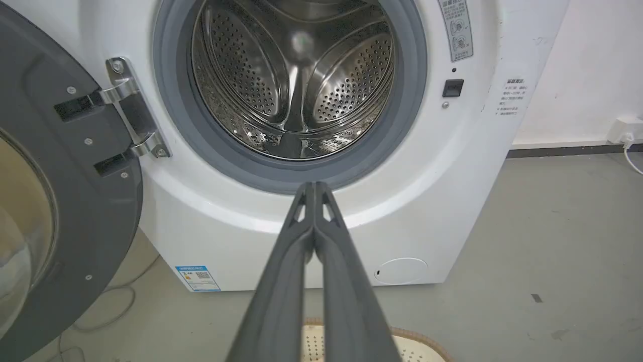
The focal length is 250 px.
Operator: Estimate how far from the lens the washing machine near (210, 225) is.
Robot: 43.5 centimeters
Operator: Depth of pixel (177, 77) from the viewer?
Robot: 30.5 centimeters
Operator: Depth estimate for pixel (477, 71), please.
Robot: 28.9 centimeters
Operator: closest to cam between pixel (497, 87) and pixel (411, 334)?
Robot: pixel (497, 87)
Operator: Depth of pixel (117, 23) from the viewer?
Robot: 26.4 centimeters
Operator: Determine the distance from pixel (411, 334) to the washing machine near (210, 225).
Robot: 37.6 centimeters
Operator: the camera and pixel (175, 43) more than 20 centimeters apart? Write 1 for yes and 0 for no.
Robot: 1
